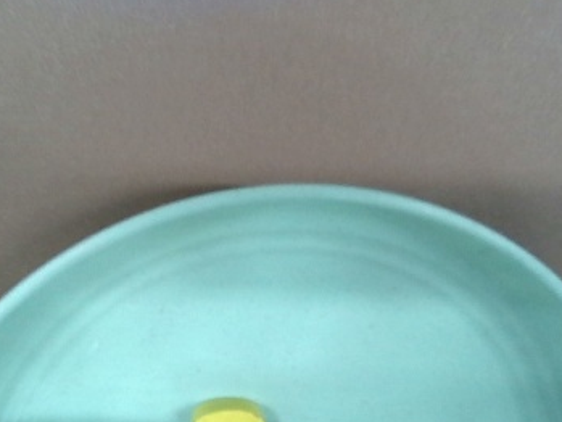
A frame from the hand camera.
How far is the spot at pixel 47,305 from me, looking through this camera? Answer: approximately 0.141 m
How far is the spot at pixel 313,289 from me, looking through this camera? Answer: approximately 0.158 m
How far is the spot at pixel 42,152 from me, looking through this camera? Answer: approximately 0.156 m
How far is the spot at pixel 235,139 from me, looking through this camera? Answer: approximately 0.161 m
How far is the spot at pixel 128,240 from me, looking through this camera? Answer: approximately 0.138 m
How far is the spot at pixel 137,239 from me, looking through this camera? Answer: approximately 0.140 m
